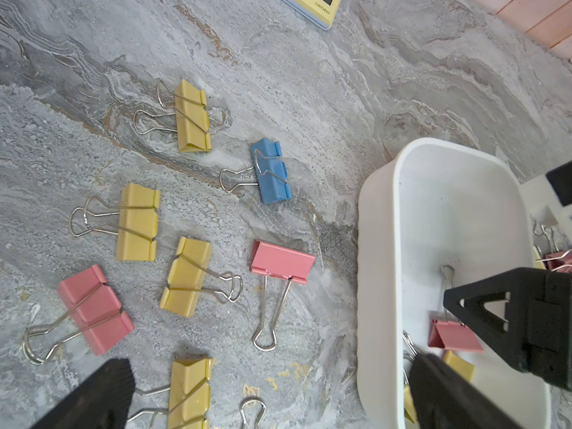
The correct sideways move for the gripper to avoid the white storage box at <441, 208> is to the left.
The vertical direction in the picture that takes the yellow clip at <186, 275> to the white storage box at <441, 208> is up.
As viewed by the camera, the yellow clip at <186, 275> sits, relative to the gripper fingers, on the left.
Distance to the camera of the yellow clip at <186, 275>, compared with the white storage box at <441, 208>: closer.
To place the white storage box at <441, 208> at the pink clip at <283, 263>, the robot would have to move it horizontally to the left in the image.
